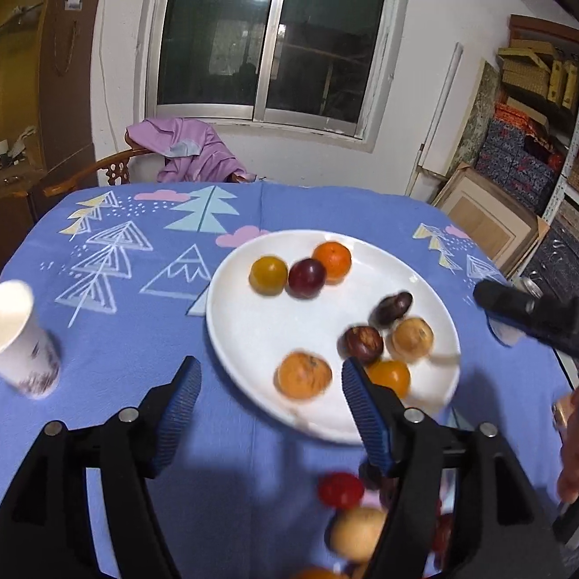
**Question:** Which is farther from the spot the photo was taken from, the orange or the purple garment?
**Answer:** the purple garment

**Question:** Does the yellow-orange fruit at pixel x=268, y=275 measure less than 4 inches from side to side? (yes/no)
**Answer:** yes

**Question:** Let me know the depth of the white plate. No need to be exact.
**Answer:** 9 inches

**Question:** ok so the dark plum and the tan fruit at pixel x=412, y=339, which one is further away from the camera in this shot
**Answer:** the dark plum

